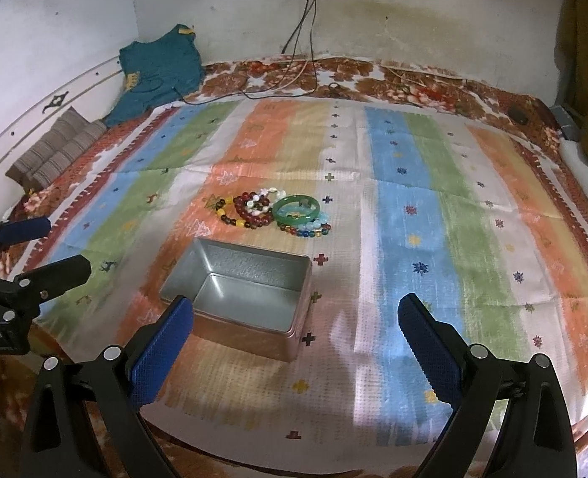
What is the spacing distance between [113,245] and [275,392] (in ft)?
1.126

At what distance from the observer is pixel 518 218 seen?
370 mm

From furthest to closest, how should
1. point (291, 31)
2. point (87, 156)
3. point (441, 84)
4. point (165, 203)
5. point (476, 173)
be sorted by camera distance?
point (291, 31)
point (441, 84)
point (87, 156)
point (476, 173)
point (165, 203)

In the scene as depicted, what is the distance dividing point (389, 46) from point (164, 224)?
103.4 cm

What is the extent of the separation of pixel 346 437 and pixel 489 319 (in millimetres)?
231

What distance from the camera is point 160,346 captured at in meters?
0.079

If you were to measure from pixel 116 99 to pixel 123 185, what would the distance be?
76.4 centimetres

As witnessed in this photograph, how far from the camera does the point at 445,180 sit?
1.447 feet

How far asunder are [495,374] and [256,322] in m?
0.252

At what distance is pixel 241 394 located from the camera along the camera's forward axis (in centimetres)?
21.7

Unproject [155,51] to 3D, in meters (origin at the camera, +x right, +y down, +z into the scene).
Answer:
(-0.647, -0.849, 0.827)

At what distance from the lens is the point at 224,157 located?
0.513 metres

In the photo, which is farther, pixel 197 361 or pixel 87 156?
pixel 87 156

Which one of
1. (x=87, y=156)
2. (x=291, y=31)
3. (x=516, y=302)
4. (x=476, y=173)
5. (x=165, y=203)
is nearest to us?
(x=516, y=302)

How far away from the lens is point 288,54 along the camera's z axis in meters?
0.904

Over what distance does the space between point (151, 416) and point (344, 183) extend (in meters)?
0.435

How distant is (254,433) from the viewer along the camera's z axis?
0.602 ft

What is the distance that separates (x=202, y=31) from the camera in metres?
0.858

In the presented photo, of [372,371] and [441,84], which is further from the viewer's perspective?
[441,84]

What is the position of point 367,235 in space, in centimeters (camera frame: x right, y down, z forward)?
(10.4, -0.5, 36.0)

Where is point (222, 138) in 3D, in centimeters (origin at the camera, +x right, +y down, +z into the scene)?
(-17.1, -23.7, 56.7)

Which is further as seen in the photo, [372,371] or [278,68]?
[278,68]

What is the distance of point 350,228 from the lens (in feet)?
1.212
